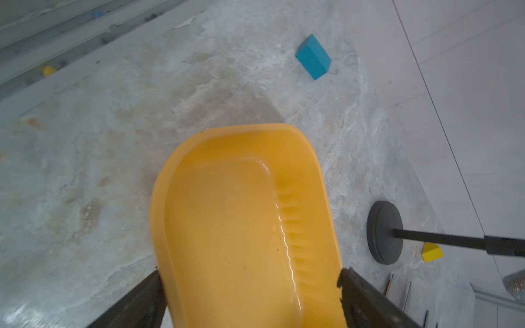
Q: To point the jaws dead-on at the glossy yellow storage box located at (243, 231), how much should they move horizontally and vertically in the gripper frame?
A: left 1.3 centimetres, then down 5.2 centimetres
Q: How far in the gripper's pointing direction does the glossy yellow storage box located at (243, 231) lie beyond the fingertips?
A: 8.3 centimetres
